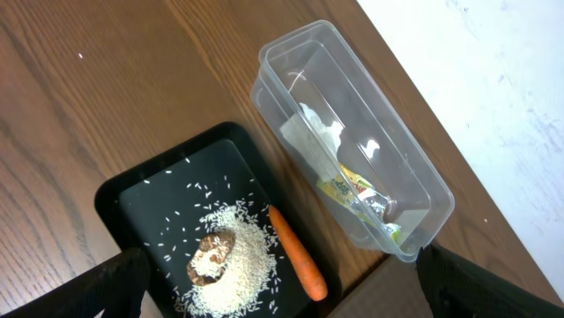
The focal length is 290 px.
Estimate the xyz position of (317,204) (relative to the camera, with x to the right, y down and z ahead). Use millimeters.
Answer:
(50, 67, 429)

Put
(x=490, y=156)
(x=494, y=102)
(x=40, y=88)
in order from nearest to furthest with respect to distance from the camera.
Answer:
(x=40, y=88), (x=494, y=102), (x=490, y=156)

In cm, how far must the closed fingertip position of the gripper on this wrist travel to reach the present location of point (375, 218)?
27.0

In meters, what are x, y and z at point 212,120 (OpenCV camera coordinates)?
(-0.100, -0.054, 0.402)

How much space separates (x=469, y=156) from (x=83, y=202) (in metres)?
0.654

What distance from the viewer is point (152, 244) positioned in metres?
0.335

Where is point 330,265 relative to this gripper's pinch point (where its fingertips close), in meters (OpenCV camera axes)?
(0.068, 0.118, 0.316)

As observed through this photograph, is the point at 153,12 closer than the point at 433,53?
Yes

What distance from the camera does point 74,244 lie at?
30.7cm

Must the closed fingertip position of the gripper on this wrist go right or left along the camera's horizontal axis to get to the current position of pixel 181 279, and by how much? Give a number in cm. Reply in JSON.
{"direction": "left", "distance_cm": 12.1}

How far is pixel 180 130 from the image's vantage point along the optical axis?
1.249ft

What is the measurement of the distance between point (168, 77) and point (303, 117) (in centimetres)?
20.0

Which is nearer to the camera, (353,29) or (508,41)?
(508,41)

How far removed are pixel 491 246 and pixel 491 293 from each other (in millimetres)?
613

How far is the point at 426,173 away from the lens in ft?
1.335

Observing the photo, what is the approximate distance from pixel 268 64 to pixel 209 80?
11.8cm

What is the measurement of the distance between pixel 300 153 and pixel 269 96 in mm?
89

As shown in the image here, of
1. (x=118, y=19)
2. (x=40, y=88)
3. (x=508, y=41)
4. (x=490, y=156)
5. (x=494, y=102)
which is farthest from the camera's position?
(x=490, y=156)

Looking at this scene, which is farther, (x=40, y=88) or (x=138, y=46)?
(x=138, y=46)

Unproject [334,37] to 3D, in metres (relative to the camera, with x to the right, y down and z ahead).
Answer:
(0.069, -0.168, 0.393)

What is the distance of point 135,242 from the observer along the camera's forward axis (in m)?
0.329

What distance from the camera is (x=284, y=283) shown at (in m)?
0.380

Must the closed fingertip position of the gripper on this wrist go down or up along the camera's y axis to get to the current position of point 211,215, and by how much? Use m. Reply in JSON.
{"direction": "down", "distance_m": 0.038}

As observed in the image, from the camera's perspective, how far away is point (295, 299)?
0.381 meters

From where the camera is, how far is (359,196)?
1.115 feet

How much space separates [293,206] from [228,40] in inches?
10.77

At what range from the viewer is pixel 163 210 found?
1.143 ft
